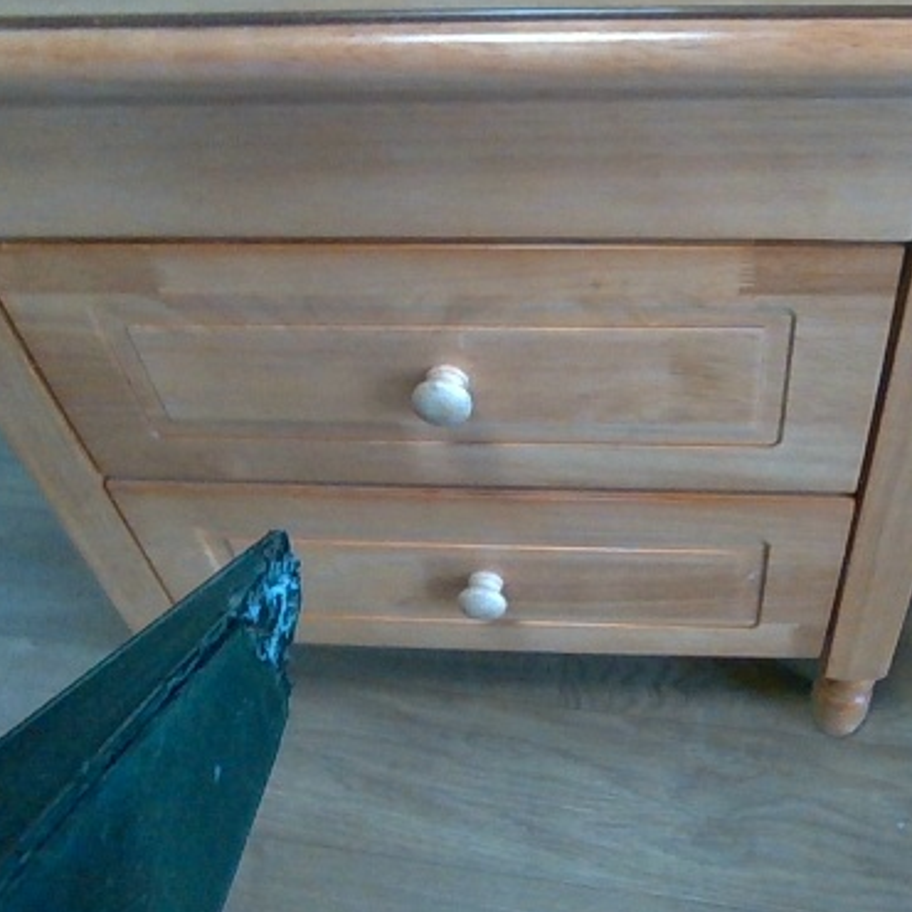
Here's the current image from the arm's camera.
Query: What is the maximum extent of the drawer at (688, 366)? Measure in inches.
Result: about 14.3 in
